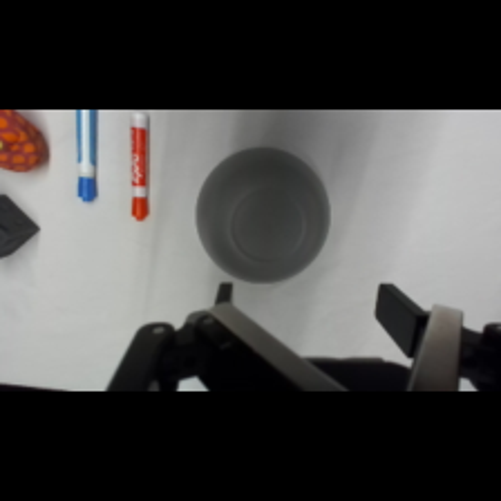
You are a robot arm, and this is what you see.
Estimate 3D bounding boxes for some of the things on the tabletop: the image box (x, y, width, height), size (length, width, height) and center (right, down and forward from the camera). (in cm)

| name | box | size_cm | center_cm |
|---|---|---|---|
| gray bowl | [197, 148, 134, 136] | [15.2, 14.9, 6.3] | [1.5, -4.3, 32.6] |
| blue marker | [76, 110, 20, 91] | [10.1, 1.9, 1.7] | [-19.0, -11.0, 32.0] |

